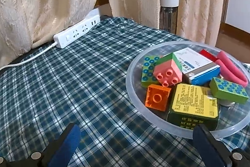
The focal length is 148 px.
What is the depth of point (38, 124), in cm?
20.9
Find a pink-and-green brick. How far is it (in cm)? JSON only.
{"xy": [168, 71], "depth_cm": 20.1}
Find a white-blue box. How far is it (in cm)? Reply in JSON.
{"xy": [198, 67], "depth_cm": 22.8}
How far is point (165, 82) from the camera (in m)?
0.215
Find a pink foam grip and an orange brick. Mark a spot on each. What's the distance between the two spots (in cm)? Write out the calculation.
Pink foam grip: pixel (233, 70), depth ≈ 21.4 cm
Orange brick: pixel (157, 97), depth ≈ 21.2 cm
Offset across the image ≈ 14.2 cm
Depth offset = 21.4 - 21.2 = 0.2 cm
Distance = √(offset across the image² + depth offset²) = √(14.2² + 0.2²) = 14.2 cm
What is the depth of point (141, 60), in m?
0.275
